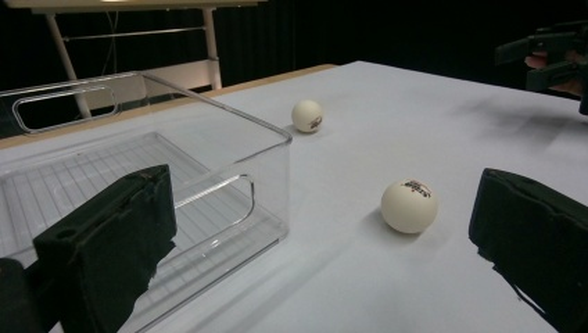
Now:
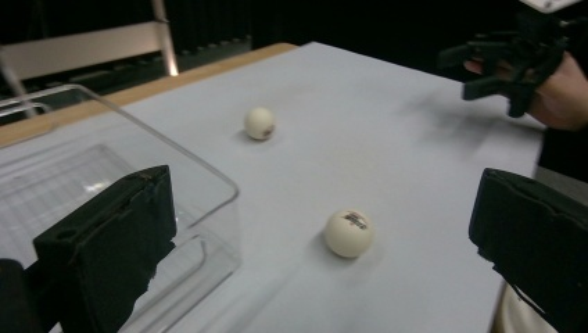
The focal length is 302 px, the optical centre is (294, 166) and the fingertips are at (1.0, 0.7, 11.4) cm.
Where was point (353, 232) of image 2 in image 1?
[414, 200]
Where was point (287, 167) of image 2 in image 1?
[336, 154]
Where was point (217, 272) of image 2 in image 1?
[262, 239]
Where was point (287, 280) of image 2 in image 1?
[339, 253]
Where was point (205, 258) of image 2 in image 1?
[249, 226]
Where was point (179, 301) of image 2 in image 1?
[221, 260]
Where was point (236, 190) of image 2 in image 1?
[289, 137]
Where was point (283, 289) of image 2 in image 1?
[334, 260]
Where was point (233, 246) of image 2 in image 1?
[280, 217]
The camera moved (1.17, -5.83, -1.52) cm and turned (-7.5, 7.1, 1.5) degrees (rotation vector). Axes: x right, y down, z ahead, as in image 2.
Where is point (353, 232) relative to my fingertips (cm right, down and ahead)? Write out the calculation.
Match in image 1: (414, 200)
Lens distortion: small
With the camera's turn undone = (414, 200) rotated by (7.5, -7.1, -1.5) degrees = (372, 157)
Disparity in y = 157 − 232 = -75 px
Pixels from centre = 157 − 166 = -9 px
Depth = (focal length × move down − pixels from centre × move ahead) ÷ disparity = (302 × (-5.83) − (-9) × (-1.52)) ÷ (-75) = (-1760.66 − 13.68) ÷ (-75) = -1774.34 ÷ (-75) = 23.7 cm
Right of the camera = (x − centre x) × depth ÷ focal length = (353 − 294) × 23.7 ÷ 302 = 4.6 cm
Down from the camera = (y − centre y) × depth ÷ focal length = (232 − 166) × 23.7 ÷ 302 = 5.2 cm
Offset = (right, down, depth) − fingertips = (4.6, 5.2, 23.7) − (1.0, 0.7, 11.4) = (3.6, 4.5, 12.3) cm
Would closing now pinch that exact spot? no
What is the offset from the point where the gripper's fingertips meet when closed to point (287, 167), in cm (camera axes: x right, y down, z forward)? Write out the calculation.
Match in image 1: (336, 154)
Lens distortion: small
With the camera's turn undone = (336, 154) rotated by (7.5, -7.1, -1.5) degrees = (298, 114)
Disparity in y = 114 − 167 = -53 px
Pixels from centre = 114 − 166 = -52 px
Depth = (focal length × move down − pixels from centre × move ahead) ÷ disparity = (302 × (-5.83) − (-52) × (-1.52)) ÷ (-53) = (-1760.66 − 79.04) ÷ (-53) = -1839.7 ÷ (-53) = 34.7 cm
Right of the camera ≈ -0.7 cm
Down from the camera ≈ 0.0 cm
Offset = (right, down, depth) − fingertips = (-0.7, 0.0, 34.7) − (1.0, 0.7, 11.4) = (-1.7, -0.7, 23.3) cm
Would closing now pinch that exact spot? no
